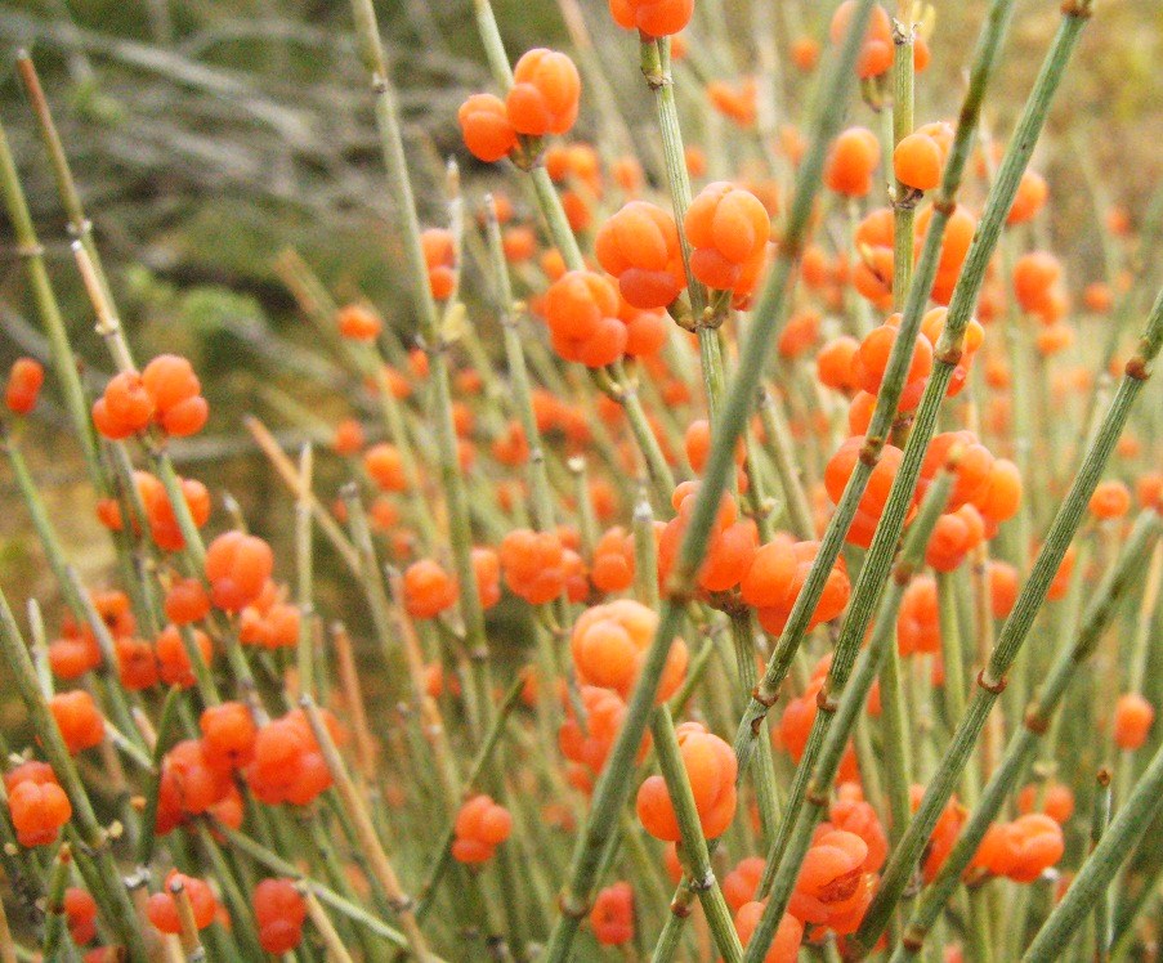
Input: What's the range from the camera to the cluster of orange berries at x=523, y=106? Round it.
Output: 12 centimetres
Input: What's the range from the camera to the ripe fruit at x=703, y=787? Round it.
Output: 11 centimetres
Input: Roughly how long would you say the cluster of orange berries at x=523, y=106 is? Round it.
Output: 1 centimetre
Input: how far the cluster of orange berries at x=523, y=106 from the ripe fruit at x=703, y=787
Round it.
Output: 6 centimetres
